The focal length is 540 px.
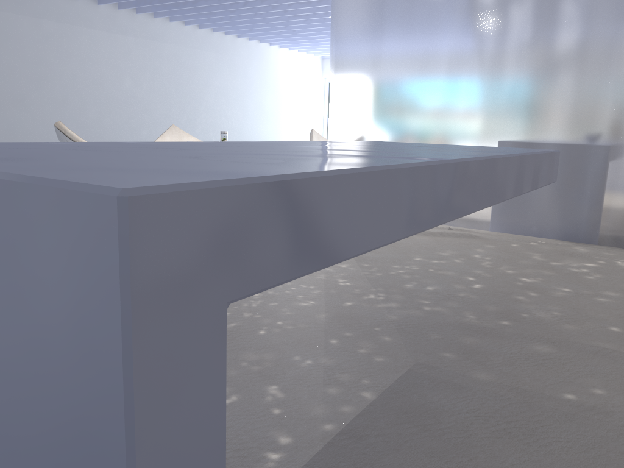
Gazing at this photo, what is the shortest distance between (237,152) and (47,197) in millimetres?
300

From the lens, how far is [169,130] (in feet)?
18.2

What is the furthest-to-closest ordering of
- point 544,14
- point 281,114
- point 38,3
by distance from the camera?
point 281,114 → point 38,3 → point 544,14

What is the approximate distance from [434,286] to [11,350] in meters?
1.14

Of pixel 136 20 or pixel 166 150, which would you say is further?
pixel 136 20

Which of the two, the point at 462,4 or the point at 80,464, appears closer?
the point at 80,464

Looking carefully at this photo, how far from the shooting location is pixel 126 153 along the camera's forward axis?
46cm

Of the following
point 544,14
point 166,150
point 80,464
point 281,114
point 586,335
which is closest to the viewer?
point 80,464

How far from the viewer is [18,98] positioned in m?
7.25

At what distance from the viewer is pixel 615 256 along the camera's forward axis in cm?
173

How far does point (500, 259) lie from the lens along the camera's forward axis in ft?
5.44

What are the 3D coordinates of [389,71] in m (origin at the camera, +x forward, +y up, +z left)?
(2.43, 0.73, -0.35)

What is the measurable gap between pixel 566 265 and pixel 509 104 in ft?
2.73

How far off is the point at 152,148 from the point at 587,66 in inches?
77.0

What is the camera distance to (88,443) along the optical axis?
0.25 metres

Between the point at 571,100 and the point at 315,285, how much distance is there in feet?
4.58

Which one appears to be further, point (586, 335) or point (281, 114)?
point (281, 114)

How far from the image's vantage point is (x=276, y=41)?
36.1ft

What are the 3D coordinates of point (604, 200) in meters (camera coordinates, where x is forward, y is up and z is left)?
(2.06, 0.13, -1.11)

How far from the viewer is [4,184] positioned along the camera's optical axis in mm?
262

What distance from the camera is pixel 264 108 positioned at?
11648 millimetres

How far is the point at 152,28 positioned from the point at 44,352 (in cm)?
965

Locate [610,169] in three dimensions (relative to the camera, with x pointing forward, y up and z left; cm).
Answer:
(203, 24, -112)
